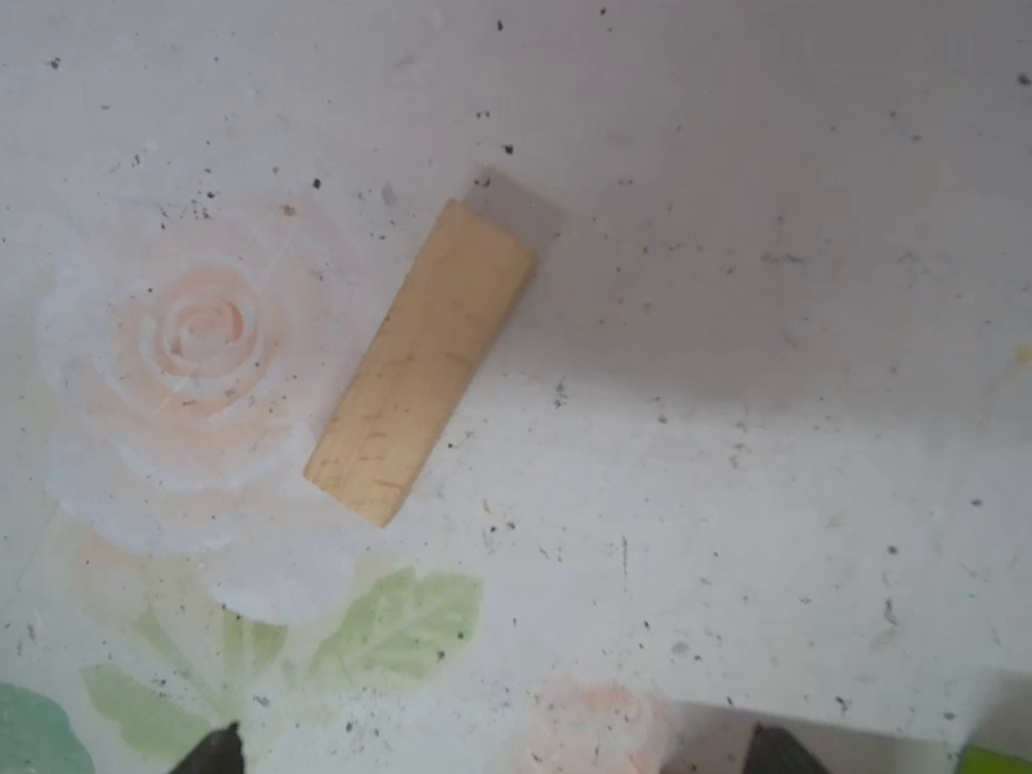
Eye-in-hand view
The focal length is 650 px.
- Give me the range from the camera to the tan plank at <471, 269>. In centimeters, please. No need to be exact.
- Close to 16 centimeters.
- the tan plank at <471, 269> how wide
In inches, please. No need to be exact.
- I'd estimate 1 inch.
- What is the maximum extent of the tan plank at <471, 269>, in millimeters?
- Approximately 74 millimeters.
